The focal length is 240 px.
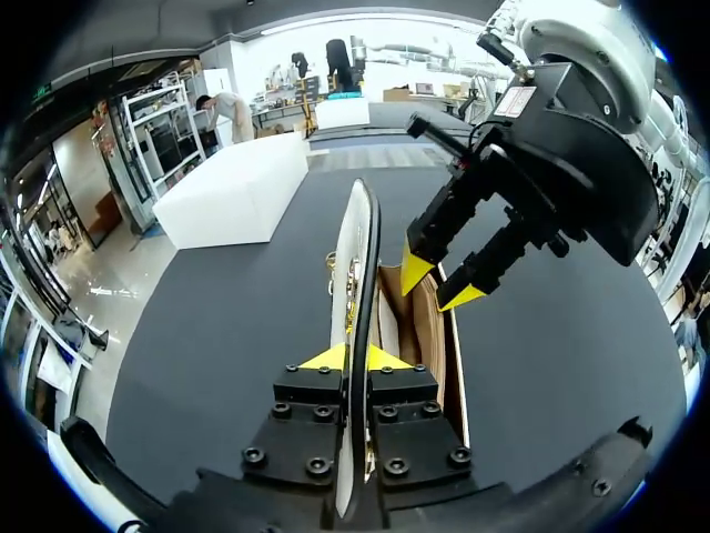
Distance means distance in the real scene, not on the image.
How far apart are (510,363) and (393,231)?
325 millimetres

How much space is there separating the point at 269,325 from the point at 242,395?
4.56 inches

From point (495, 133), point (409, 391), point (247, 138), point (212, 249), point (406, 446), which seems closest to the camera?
point (406, 446)

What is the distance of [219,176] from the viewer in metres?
0.433

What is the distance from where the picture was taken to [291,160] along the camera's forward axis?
589 millimetres

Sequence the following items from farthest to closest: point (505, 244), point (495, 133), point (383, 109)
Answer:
1. point (383, 109)
2. point (505, 244)
3. point (495, 133)

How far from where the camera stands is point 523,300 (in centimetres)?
31.2

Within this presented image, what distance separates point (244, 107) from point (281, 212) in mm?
3861

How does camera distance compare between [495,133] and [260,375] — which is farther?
[260,375]

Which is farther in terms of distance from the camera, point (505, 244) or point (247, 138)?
point (247, 138)

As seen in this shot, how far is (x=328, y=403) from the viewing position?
7.4 centimetres

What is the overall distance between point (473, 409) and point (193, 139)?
4.146 meters

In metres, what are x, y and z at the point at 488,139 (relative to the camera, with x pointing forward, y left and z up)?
(0.102, -0.075, 0.070)

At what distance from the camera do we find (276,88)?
3.706 metres

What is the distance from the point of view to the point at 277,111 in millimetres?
4011

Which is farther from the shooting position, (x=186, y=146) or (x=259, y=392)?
(x=186, y=146)

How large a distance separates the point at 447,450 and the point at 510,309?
0.337 metres

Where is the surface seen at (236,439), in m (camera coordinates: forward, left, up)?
(0.206, 0.148, -0.218)

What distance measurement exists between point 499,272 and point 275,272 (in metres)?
0.361

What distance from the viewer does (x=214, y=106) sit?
2.757m

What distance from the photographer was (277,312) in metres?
0.347

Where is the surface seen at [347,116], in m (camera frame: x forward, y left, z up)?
(1.272, 0.044, 0.938)

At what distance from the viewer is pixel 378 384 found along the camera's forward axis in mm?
78
